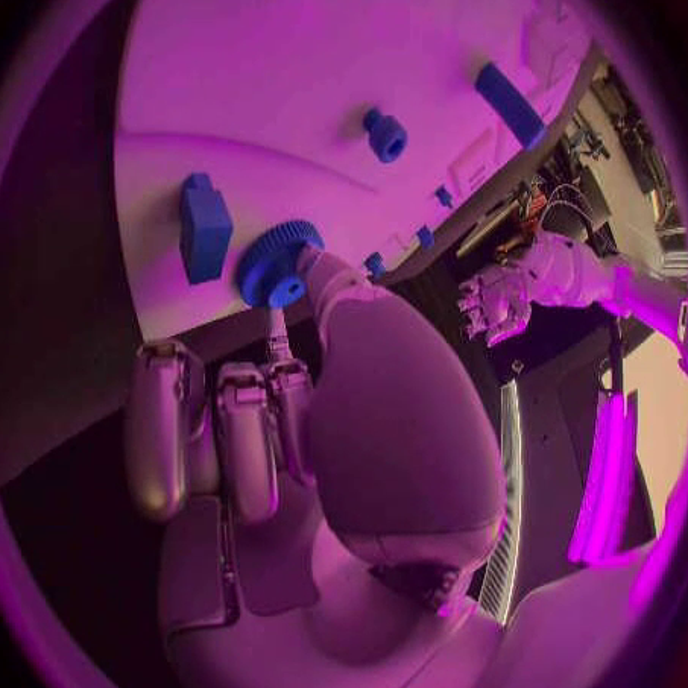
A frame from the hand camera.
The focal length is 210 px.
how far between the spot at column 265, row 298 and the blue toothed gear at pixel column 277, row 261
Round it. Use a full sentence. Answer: The Euclidean distance from the spot at column 265, row 298 to the blue toothed gear at pixel column 277, row 261 measures 2 cm.
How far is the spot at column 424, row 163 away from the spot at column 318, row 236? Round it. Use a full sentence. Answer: The distance from the spot at column 424, row 163 to the spot at column 318, row 236 is 9 cm.
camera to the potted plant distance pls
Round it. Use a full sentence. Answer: I can't spot any potted plant.
